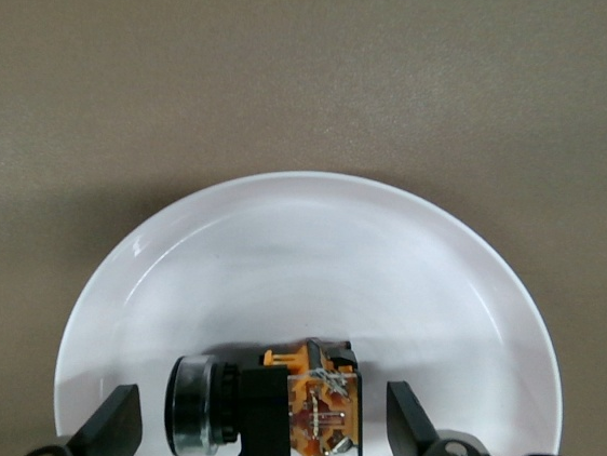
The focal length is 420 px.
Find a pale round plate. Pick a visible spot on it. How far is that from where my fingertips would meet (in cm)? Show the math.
Where the fingertips would meet: at (263, 390), depth: about 16.4 cm
Pale round plate: at (286, 257), depth: about 15.6 cm
Ahead = object depth - fingertip depth = 15.6 - 16.4 = -0.8 cm
Right of the fingertips: about 0.9 cm
Down from the fingertips: about -5.3 cm
Total distance = sqrt(ahead^2 + right^2 + down^2) = sqrt((-0.8)^2 + 0.9^2 + (-5.3)^2) = 5.4 cm
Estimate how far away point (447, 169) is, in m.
0.15
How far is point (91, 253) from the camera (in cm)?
16.4
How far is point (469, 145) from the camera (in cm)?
15.1
